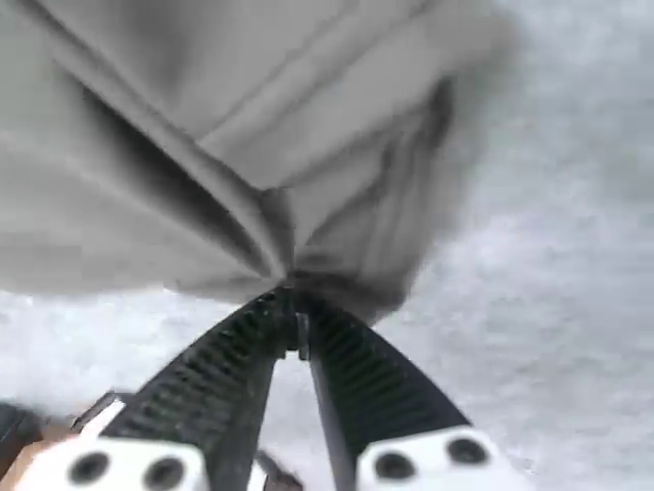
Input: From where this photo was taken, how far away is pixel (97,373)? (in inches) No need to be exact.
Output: 9
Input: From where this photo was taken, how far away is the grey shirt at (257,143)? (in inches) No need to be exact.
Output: 5
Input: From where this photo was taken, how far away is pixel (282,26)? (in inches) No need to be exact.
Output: 4
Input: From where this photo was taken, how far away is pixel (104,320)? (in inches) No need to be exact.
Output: 8
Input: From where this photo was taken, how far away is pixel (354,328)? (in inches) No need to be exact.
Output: 4
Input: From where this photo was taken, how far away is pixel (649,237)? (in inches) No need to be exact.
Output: 5
